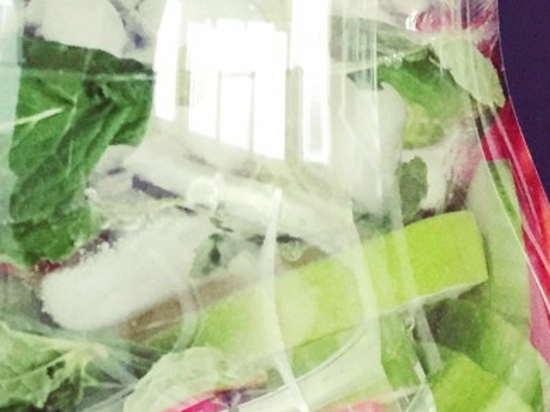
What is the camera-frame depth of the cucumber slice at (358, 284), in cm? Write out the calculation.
Opposite edges: (195, 345), (483, 241)
Actual size parallel to the image plane ≈ 6.8 cm
Apparent size = sqrt((483 - 195)^2 + (345 - 241)^2) = 306 px
Focal length ≈ 1600 px
Depth = focal length * actual size / apparent size = 1600 * 6.8 / 306 = 35.6 cm
